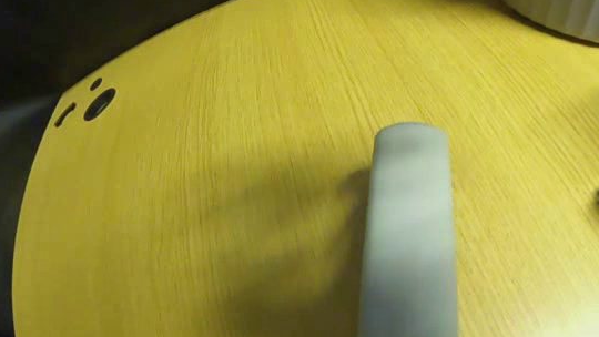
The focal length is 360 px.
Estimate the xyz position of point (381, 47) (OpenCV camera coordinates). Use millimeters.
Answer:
(53, -102, 241)

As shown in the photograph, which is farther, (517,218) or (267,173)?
(267,173)

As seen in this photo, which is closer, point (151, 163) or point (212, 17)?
point (151, 163)

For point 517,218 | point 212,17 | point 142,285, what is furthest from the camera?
point 212,17

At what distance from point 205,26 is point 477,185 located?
0.34m

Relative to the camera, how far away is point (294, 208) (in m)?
0.19

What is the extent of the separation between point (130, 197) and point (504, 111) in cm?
25.6

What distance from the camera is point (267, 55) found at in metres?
0.28

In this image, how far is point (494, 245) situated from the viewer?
0.14 m

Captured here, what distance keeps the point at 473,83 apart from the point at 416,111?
1.74 inches

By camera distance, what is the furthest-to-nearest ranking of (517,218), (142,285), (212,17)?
1. (212,17)
2. (142,285)
3. (517,218)

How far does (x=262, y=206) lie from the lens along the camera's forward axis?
0.643ft

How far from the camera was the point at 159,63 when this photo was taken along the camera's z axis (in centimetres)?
34.4

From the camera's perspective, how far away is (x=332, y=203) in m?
0.18

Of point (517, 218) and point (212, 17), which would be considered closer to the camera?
point (517, 218)

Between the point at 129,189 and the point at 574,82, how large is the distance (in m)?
0.32

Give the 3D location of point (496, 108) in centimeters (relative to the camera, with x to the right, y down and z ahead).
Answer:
(11.1, -4.4, 18.1)

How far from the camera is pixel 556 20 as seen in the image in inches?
7.60

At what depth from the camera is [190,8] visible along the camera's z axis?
383mm

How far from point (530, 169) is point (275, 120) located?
15.7 centimetres

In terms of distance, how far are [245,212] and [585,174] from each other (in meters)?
0.19

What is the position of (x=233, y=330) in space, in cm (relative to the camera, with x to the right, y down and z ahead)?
(-3.9, 9.0, 16.2)

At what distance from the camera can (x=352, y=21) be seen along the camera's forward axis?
0.27m
